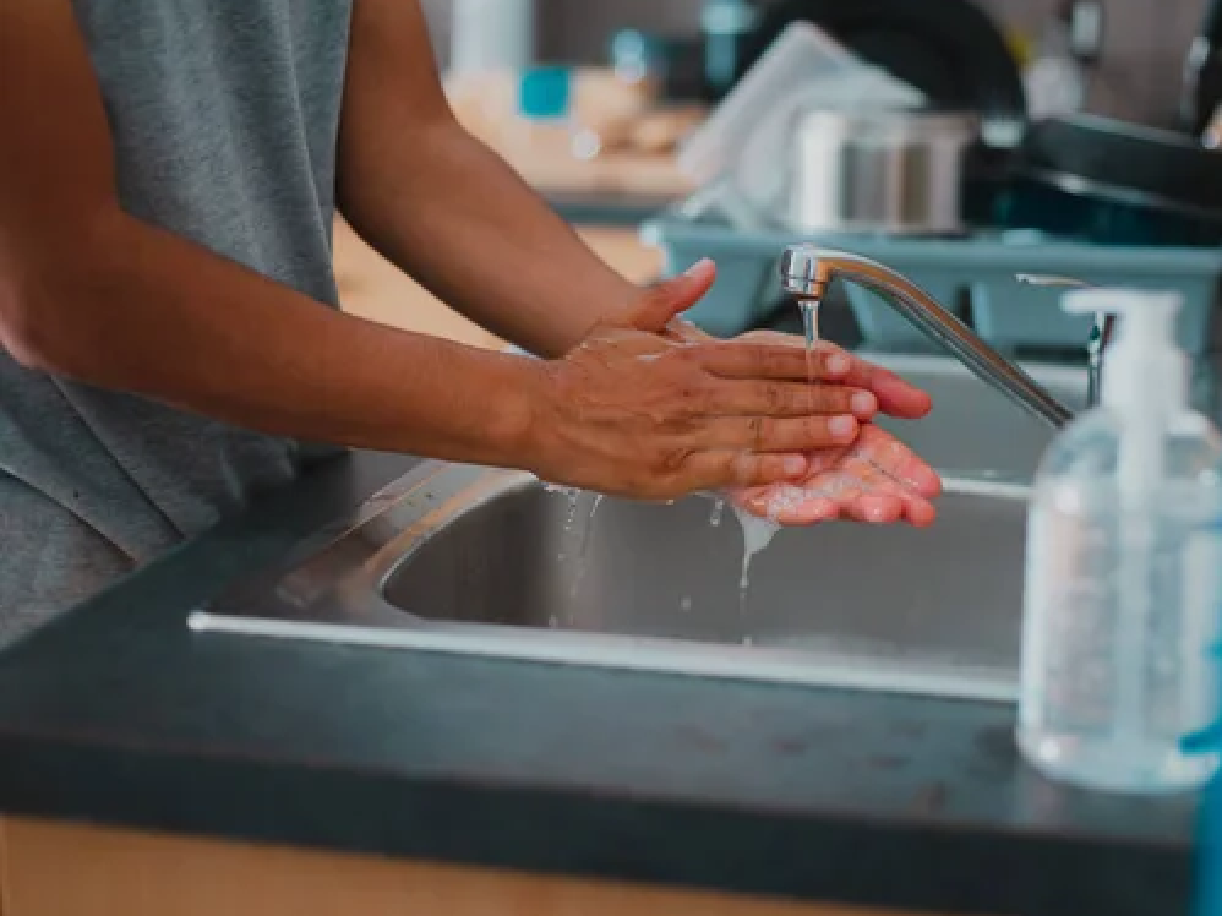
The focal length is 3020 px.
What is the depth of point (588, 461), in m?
1.49
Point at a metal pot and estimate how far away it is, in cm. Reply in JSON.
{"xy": [877, 172], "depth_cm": 218.9}
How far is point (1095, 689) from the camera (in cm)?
124.3
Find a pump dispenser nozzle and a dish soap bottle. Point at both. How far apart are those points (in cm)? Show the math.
Pump dispenser nozzle: at (1139, 349), depth ≈ 123.6 cm
Dish soap bottle: at (1130, 569), depth ≈ 123.5 cm
Difference in the image plane ≈ 9.0 cm
Depth difference = 123.6 - 123.5 = 0.1 cm
Total distance = sqrt(difference in the image plane^2 + depth difference^2) = sqrt(9.0^2 + 0.1^2) = 9.0 cm
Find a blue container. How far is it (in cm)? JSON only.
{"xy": [951, 282], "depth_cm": 213.3}
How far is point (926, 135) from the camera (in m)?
2.19
